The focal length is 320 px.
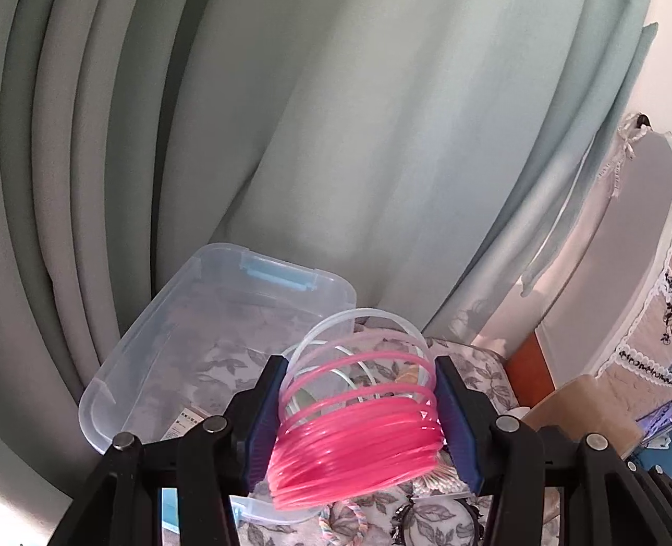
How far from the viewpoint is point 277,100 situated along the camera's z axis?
1.253 ft

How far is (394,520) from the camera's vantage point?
0.30 metres

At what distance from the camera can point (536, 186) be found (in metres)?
0.38

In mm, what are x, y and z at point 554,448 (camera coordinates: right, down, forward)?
(56, 46, 60)

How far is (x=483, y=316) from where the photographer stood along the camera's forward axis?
57.0cm

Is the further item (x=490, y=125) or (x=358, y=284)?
(x=358, y=284)

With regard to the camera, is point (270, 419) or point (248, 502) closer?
point (270, 419)

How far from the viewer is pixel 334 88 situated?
32.7 centimetres

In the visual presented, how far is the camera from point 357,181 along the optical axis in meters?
0.41

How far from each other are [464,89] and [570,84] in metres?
0.17

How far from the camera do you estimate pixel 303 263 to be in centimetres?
48.8

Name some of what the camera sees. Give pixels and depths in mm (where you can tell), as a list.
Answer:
- black headband (437, 538): 280 mm
- clear plastic bin (161, 355)
- pastel braided hair tie (343, 528)

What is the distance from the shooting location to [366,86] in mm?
325

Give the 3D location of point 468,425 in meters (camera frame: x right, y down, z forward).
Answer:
(0.035, 0.041, 0.074)

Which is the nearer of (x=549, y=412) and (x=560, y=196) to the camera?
(x=549, y=412)

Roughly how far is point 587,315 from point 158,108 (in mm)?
705

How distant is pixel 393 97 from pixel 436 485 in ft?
1.57

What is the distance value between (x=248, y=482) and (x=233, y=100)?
422mm
